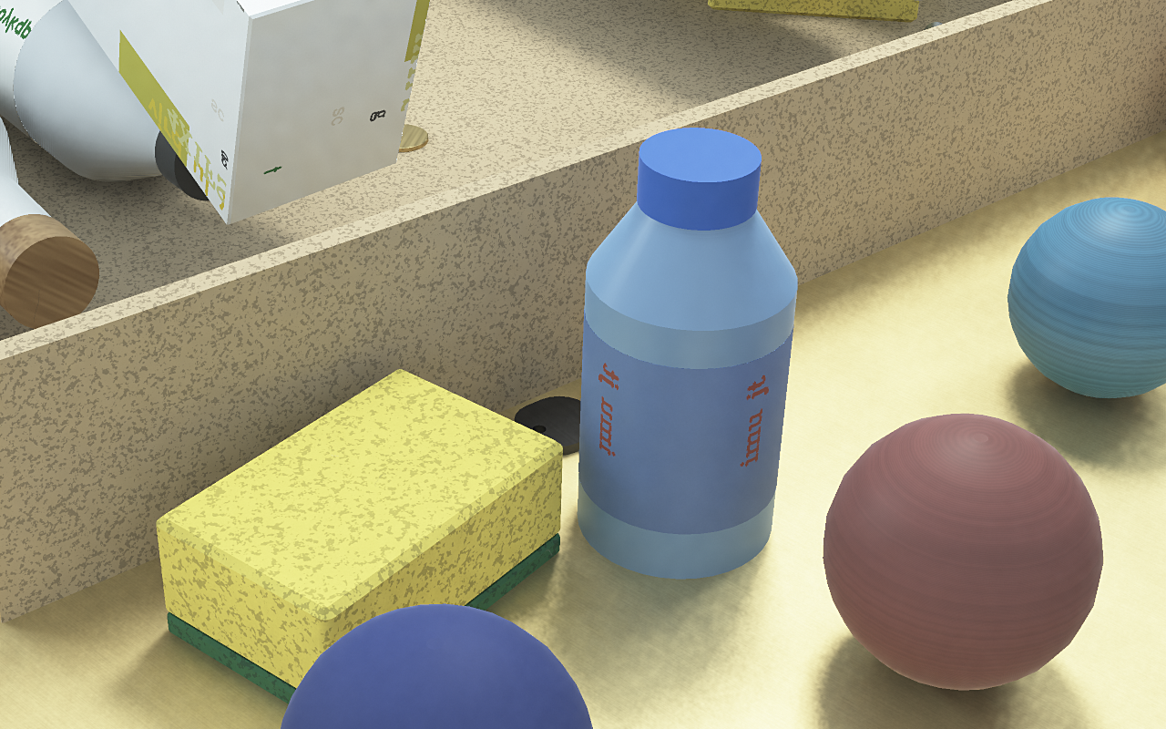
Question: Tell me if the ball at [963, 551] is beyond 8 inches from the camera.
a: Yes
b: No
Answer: a

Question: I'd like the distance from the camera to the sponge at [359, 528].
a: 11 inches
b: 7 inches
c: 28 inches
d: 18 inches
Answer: d

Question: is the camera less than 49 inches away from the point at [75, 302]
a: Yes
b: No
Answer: a

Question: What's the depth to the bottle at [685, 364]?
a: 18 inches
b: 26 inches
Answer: a

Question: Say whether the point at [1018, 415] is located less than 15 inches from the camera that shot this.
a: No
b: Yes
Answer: a

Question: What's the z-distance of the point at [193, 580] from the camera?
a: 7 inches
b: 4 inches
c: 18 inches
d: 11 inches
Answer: c

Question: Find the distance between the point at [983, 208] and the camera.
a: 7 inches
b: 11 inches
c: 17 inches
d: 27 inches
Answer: d

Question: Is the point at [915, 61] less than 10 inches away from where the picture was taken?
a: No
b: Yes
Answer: a

